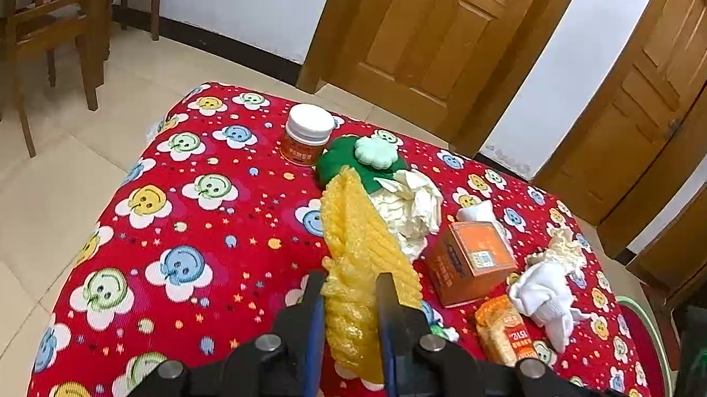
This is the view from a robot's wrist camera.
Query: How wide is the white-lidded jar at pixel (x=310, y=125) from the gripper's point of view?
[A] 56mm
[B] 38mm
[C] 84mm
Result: B
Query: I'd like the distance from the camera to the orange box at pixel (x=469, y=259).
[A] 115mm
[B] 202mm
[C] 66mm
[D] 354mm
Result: B
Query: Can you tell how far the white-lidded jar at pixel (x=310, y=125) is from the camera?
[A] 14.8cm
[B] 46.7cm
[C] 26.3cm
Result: C
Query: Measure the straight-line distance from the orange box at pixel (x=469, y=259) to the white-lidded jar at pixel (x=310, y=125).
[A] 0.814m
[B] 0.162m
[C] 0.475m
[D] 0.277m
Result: B
